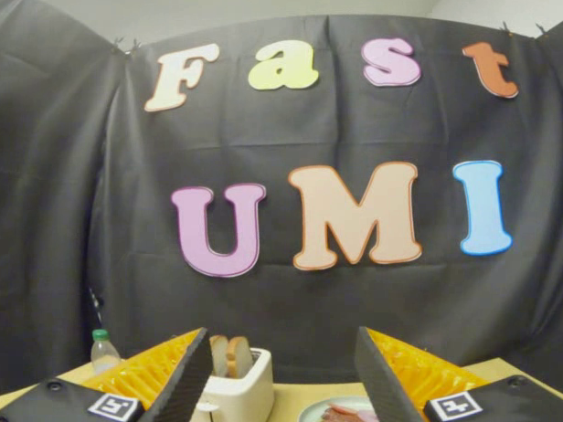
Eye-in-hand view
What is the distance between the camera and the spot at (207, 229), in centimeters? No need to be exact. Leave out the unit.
79

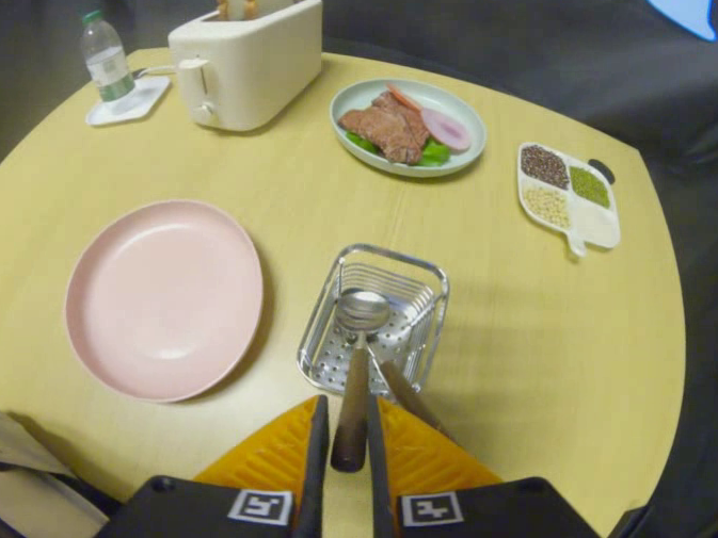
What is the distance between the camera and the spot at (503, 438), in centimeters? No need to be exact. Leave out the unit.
27

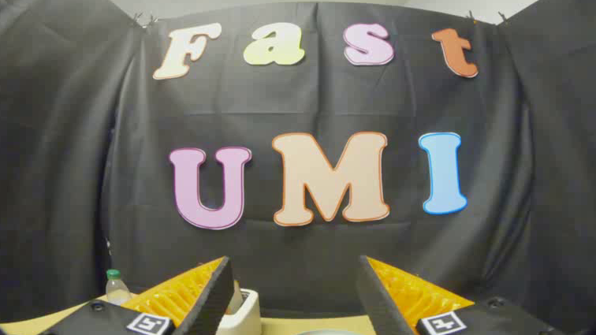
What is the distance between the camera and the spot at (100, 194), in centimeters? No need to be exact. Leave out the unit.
76

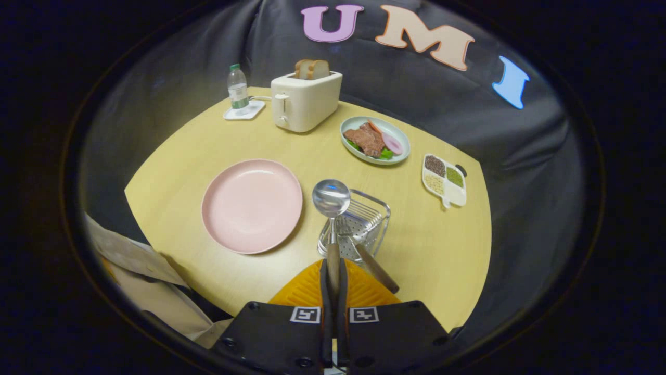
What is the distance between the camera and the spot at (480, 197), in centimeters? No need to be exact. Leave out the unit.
41

